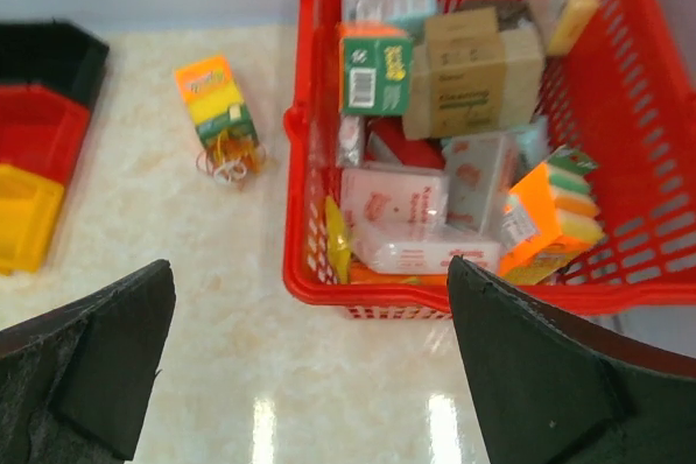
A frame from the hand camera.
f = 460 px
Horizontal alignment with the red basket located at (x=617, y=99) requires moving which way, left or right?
Right.
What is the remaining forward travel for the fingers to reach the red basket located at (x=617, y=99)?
Roughly 268 mm.
